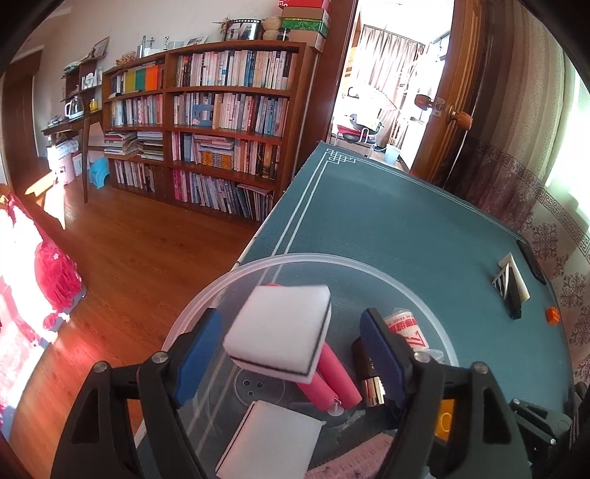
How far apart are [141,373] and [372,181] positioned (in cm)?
45.7

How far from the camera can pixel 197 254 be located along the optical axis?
3.699 ft

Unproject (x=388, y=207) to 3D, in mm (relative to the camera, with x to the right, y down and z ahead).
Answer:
(164, -76, 352)

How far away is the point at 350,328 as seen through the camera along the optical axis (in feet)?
0.600

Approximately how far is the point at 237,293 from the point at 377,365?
0.379ft

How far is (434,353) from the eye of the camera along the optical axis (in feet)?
0.461

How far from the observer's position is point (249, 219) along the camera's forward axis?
1.368 meters

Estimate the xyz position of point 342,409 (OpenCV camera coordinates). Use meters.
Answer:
(0.033, 0.100, 0.117)

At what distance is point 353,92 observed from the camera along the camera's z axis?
10.584 feet

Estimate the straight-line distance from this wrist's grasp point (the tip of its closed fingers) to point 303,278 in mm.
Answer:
66

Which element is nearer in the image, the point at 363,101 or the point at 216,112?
the point at 216,112

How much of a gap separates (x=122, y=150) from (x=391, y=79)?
163.89 inches

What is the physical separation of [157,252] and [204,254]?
0.279m

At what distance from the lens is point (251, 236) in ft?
4.246

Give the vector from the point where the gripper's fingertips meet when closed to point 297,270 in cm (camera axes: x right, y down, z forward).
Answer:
(0.6, -2.0, 6.0)

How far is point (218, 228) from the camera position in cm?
129.9

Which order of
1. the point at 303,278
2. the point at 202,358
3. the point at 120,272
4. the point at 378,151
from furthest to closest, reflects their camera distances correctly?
the point at 378,151 → the point at 120,272 → the point at 303,278 → the point at 202,358

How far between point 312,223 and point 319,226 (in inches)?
0.41

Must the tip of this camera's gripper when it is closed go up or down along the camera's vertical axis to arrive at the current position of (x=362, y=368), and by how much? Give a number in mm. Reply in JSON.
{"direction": "down", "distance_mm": 50}

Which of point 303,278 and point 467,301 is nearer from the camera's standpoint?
point 303,278

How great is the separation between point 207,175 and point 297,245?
1.208 m

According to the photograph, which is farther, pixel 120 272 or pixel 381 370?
pixel 120 272

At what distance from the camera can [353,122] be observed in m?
2.362

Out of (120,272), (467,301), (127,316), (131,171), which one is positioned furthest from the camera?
(131,171)

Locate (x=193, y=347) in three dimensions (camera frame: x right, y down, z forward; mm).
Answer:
(-38, 37, 77)

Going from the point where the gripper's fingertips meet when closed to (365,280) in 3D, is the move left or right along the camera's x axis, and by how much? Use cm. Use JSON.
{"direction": "right", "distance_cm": 6.6}

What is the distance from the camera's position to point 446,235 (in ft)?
1.080
